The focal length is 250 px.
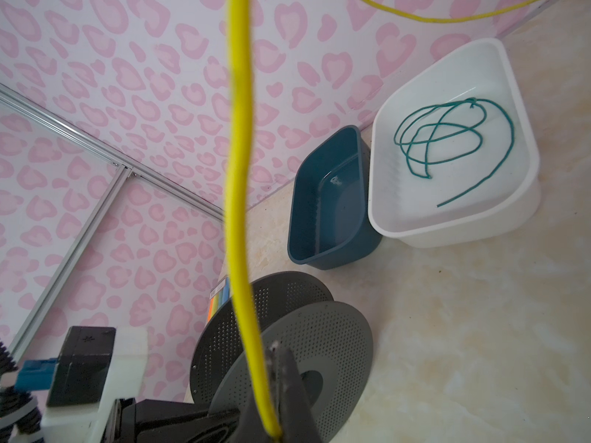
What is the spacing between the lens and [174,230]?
0.834m

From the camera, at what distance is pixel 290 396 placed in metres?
0.070

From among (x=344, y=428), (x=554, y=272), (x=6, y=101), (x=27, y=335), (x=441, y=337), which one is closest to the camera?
(x=554, y=272)

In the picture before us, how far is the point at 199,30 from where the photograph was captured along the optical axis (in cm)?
45.9

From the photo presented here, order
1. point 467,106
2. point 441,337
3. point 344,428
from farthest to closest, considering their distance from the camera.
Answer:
point 467,106
point 344,428
point 441,337

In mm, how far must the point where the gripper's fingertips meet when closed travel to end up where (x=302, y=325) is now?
125

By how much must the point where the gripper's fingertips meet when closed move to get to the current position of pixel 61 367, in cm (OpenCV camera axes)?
(-11.5, 2.1, 2.7)

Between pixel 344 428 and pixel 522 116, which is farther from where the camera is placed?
pixel 344 428

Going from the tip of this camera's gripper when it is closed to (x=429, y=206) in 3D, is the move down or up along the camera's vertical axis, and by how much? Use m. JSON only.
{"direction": "up", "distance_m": 0.070}

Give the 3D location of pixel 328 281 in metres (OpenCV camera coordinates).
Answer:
(0.055, 0.098, 0.433)

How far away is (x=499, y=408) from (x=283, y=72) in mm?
547

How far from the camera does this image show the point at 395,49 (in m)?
0.446

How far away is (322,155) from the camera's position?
0.531 meters

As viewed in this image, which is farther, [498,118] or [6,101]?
[6,101]

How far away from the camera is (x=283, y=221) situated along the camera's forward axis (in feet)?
2.107

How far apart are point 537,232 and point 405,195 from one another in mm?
149

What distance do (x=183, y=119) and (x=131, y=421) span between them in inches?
24.43

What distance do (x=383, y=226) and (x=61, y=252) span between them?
0.799 m

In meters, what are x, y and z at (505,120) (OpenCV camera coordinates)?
(0.251, -0.114, 0.323)

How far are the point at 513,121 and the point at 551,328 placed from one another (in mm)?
217

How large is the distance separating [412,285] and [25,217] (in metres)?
0.889

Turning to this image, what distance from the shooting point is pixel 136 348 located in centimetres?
14.7

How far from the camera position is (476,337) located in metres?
0.258

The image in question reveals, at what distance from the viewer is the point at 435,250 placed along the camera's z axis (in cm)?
32.4

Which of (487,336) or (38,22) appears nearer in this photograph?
(487,336)

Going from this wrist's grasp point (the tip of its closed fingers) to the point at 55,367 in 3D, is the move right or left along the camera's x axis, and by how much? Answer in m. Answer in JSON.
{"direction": "left", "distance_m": 0.119}

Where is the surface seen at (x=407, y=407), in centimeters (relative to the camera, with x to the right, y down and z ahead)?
(11.8, 18.5, 27.3)
